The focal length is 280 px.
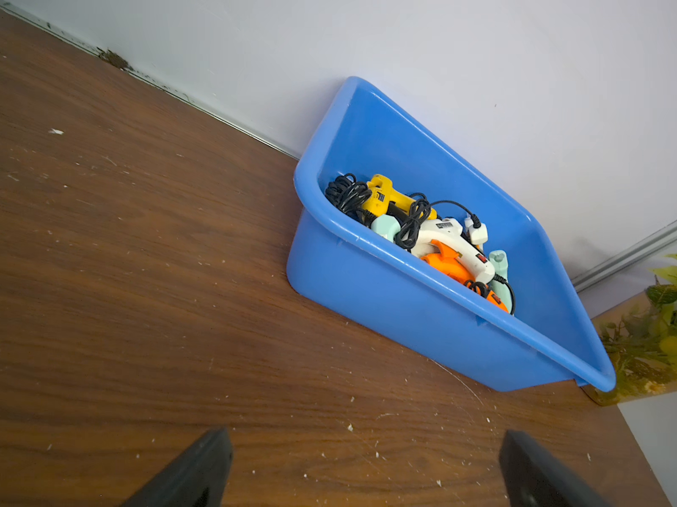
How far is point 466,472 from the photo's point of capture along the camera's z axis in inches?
10.81

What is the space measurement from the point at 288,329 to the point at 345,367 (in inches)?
2.67

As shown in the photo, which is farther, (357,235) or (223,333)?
(223,333)

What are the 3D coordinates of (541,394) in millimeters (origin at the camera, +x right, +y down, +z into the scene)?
(324, 210, 416)

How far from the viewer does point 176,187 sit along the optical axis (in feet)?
1.036

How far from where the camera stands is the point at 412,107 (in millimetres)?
425

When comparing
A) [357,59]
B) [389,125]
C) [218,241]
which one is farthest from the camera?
[389,125]

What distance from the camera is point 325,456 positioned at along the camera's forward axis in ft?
0.739

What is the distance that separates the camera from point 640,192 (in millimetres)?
512

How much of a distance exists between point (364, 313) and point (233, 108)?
343mm

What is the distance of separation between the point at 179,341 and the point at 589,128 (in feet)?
2.014

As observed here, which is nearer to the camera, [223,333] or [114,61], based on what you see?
[223,333]

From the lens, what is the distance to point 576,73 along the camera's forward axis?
38.4cm

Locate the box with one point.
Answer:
(393,302)

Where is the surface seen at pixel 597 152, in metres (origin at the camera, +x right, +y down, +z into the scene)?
(0.440, -0.160, 0.461)

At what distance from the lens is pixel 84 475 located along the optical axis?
166mm

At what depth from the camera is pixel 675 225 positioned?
0.557 metres

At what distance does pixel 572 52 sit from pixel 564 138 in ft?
0.406
